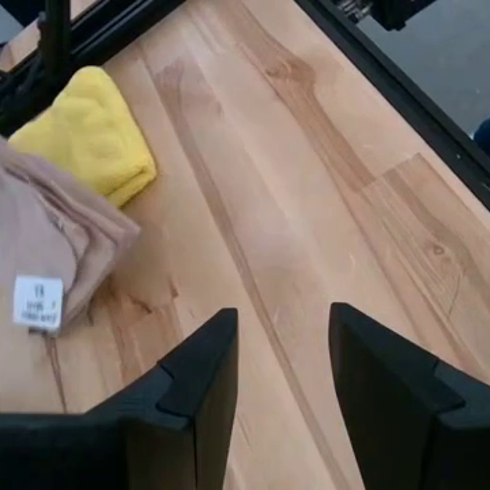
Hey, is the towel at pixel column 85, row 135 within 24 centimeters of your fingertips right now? no
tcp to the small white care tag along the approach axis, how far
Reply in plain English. For the fingertips to be even with the small white care tag, the arm must advance 18.9 centimeters.
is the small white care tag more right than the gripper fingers no
